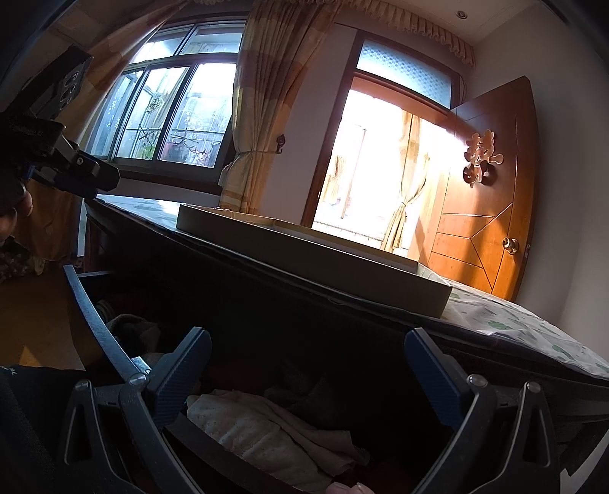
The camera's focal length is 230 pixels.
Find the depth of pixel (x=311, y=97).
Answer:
About 1110 mm
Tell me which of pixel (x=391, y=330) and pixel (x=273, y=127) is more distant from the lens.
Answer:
Pixel (x=273, y=127)
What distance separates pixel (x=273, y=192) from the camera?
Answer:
About 1221 mm
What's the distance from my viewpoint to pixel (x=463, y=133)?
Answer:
About 981 mm
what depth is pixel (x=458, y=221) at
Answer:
About 1002 mm
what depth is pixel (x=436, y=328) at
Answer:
About 132 mm
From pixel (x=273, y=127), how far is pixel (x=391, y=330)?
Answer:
About 1251 mm
